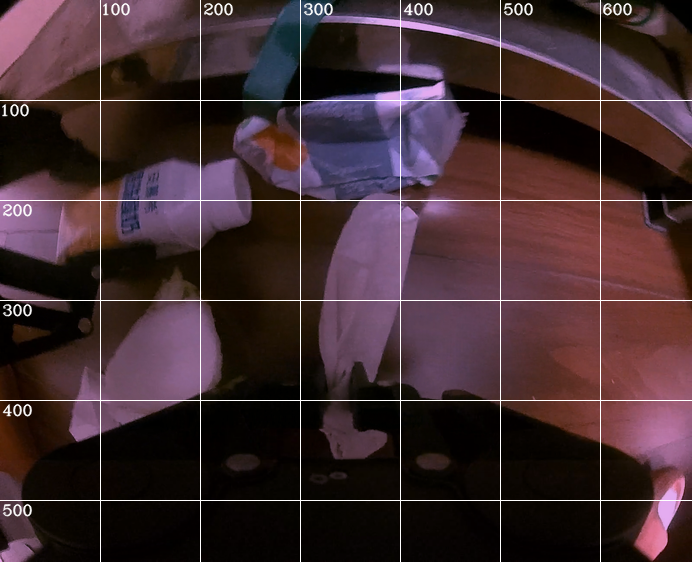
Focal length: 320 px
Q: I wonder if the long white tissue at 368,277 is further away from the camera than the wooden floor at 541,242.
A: no
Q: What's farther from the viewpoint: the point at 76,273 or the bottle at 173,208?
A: bottle at 173,208
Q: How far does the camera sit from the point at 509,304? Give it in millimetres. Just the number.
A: 184
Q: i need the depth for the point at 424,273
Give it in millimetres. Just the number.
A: 188
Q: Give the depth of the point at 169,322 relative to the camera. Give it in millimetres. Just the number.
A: 172
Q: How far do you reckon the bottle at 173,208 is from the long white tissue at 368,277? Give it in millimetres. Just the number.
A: 106
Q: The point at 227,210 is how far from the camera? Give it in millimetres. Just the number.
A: 158
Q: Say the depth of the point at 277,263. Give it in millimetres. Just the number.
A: 192
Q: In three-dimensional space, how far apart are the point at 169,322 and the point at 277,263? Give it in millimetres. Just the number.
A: 75
